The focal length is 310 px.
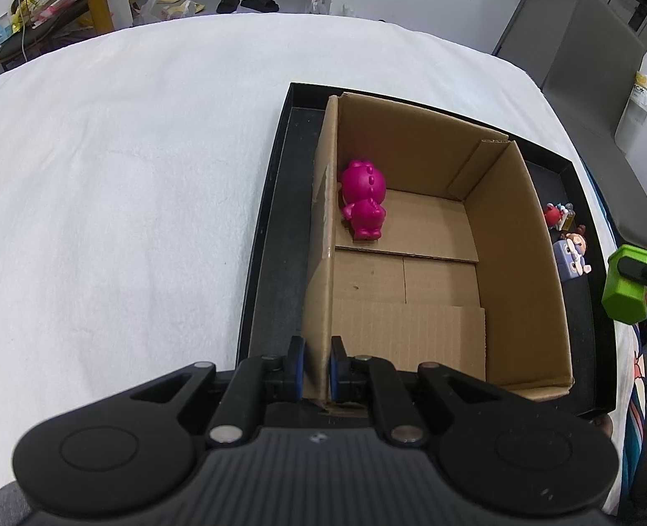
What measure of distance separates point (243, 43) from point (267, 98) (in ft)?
0.541

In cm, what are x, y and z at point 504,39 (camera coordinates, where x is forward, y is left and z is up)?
(107.4, -92.7, 114.2)

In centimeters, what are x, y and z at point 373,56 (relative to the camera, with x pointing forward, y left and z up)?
(39.8, -7.7, 31.7)

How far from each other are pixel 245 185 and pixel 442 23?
1517 millimetres

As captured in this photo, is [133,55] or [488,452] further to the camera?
[133,55]

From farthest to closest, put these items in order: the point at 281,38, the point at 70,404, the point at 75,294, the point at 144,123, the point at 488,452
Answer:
the point at 281,38, the point at 144,123, the point at 75,294, the point at 70,404, the point at 488,452

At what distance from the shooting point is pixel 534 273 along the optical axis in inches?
6.90

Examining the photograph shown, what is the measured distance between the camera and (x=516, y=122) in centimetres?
38.8

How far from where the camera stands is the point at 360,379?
0.096 meters

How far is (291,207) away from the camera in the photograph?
0.261m

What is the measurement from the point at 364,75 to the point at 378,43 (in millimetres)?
124

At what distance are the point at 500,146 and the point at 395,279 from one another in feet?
0.457

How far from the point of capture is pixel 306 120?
0.309 m

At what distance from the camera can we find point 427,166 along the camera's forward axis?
24.1cm

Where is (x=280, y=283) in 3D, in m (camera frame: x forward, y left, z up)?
(0.233, 0.033, -0.016)

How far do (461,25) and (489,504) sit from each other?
1.728 metres

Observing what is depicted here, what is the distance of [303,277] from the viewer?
23.8 centimetres

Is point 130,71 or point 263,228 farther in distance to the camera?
point 130,71

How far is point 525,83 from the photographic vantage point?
1.509 feet

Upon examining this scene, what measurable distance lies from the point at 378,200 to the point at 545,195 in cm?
27.3

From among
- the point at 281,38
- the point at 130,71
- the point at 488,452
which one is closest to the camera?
the point at 488,452

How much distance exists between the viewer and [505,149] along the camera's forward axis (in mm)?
208

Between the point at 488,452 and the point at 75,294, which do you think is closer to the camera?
the point at 488,452
